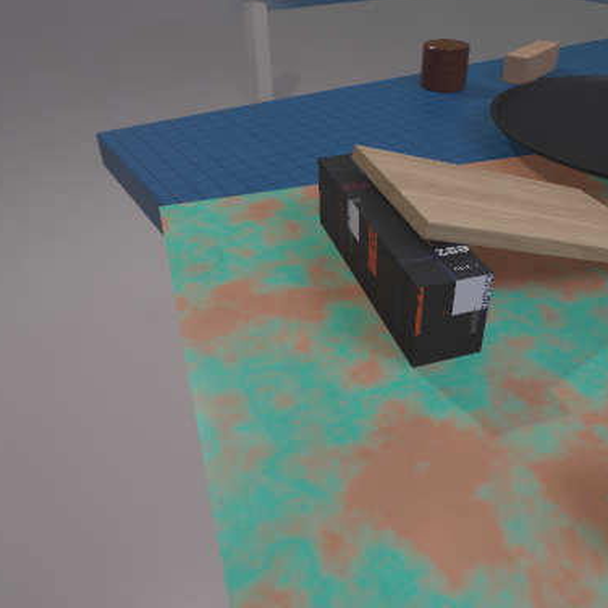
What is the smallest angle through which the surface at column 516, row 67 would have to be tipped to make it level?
90 degrees
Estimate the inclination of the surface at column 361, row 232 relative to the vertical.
0 degrees
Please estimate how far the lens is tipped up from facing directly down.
54 degrees
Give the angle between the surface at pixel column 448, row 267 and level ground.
0 degrees
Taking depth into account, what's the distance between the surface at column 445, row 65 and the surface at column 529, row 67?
9.4 cm
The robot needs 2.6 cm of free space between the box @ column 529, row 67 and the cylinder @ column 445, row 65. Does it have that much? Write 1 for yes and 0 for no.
1
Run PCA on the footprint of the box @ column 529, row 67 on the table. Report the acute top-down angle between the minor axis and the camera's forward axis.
49 degrees
